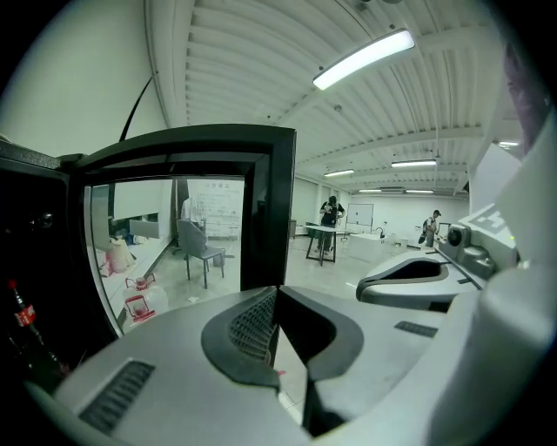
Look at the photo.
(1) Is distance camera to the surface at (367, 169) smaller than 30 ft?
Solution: yes
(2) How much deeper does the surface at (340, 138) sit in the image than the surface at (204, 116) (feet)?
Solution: Roughly 2.0 ft farther from the camera.
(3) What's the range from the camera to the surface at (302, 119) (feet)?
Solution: Roughly 7.3 ft.
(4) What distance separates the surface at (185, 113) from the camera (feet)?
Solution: 6.0 ft, roughly.
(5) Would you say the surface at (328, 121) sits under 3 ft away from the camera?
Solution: no
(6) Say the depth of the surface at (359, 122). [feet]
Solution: It's roughly 6.4 ft from the lens.
